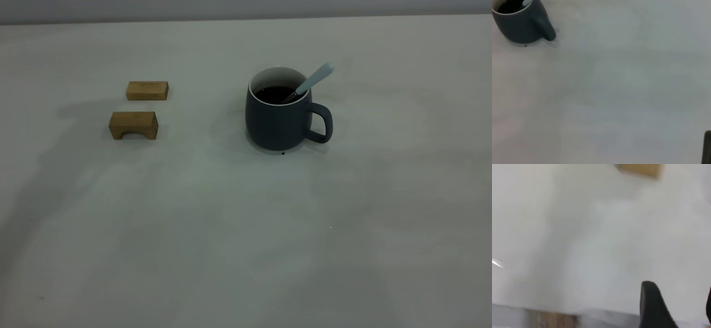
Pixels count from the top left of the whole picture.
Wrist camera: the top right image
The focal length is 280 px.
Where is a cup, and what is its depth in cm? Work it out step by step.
Position in the image: (516, 20)
Endpoints: (496, 23), (544, 7)
Apparent size = √((544 − 496)² + (23 − 7)²) = 51 px
True size ≈ 9.0 cm
Depth = focal length × true size ÷ apparent size = 280 × 9.0 ÷ 51 = 49.4 cm
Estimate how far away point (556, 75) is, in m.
0.533
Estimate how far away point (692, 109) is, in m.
0.505
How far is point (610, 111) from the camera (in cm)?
50.0
